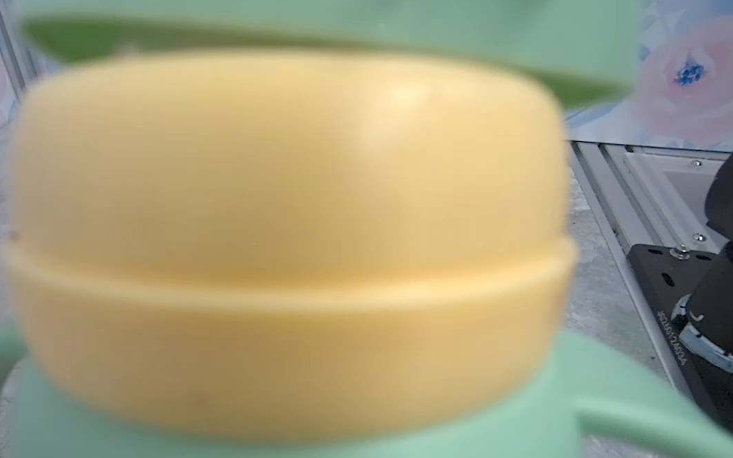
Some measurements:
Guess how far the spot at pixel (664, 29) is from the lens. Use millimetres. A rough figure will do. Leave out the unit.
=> 535
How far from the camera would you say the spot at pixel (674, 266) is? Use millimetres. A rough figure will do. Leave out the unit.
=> 422
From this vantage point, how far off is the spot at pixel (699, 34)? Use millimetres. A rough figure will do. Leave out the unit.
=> 536
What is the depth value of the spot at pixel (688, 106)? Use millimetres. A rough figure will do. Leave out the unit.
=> 570
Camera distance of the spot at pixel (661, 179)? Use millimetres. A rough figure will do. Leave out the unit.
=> 537
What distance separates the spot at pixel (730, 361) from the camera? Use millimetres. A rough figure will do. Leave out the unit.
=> 333
